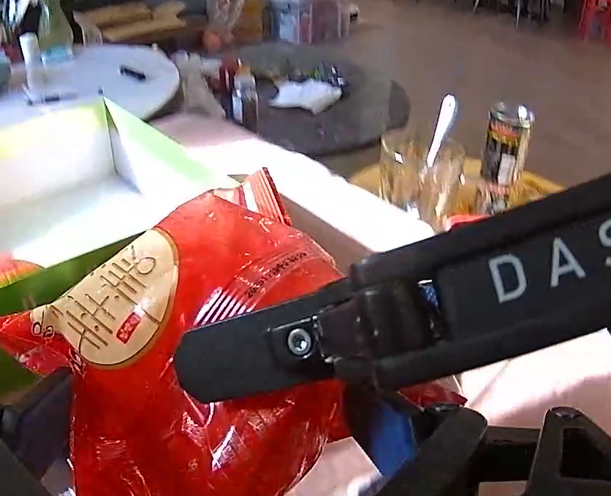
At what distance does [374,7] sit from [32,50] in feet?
10.70

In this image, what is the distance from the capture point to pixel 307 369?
110 millimetres

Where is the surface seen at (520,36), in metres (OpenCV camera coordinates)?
(1.644, -1.533, 3.631)

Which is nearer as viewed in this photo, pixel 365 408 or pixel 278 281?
pixel 365 408

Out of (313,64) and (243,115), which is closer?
(243,115)

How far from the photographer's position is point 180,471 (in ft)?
0.42

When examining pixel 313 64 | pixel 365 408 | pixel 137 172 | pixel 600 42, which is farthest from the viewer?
pixel 600 42

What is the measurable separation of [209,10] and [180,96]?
1.89 m

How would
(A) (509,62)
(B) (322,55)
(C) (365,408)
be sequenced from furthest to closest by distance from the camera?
(A) (509,62)
(B) (322,55)
(C) (365,408)

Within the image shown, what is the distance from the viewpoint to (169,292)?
14.5cm

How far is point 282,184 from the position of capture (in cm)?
44.6

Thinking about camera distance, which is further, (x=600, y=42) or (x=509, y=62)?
(x=600, y=42)

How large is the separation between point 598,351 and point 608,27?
15.551 feet

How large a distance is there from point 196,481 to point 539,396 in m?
0.22

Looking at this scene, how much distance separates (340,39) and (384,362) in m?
3.10

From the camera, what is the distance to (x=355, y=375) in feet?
0.31

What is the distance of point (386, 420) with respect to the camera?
11.3 cm

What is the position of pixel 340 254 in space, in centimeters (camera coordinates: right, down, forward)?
(2.4, 0.4, 37.3)

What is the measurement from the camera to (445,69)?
2.72 m

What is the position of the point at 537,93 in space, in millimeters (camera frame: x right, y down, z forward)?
(1227, -780, 2590)

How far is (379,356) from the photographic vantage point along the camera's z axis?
0.09 metres

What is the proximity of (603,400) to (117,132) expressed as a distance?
1.323 ft

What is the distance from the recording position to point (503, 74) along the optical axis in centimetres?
278.3
